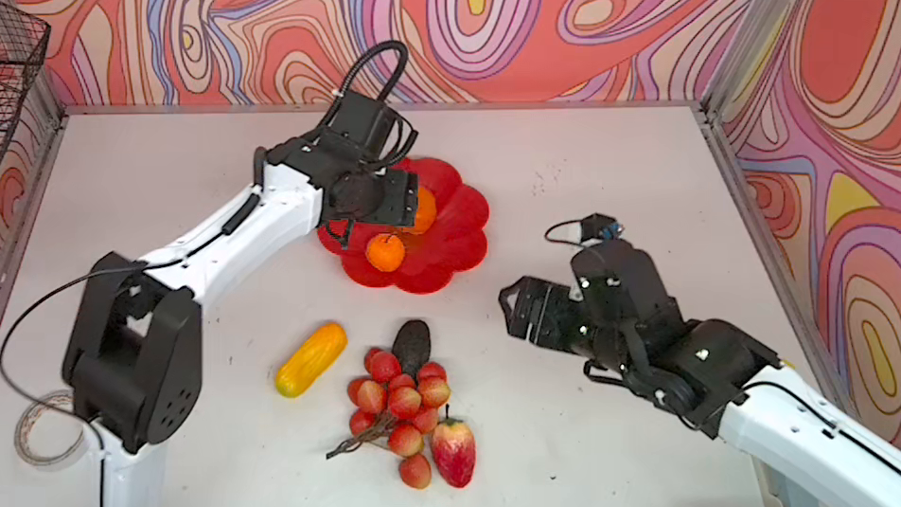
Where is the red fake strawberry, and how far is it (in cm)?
(453, 444), 82.0 cm
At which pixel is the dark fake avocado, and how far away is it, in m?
(412, 344), 0.906 m
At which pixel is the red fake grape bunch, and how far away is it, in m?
(392, 407), 0.811 m
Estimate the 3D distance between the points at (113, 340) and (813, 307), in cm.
99.8
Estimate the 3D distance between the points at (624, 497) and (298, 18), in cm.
82.4
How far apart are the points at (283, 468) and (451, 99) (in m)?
0.71
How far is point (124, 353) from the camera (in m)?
0.53
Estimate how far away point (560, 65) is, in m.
1.22
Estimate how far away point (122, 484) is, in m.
0.57
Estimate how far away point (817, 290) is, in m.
1.02
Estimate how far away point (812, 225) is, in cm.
102.3
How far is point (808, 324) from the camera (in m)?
1.02
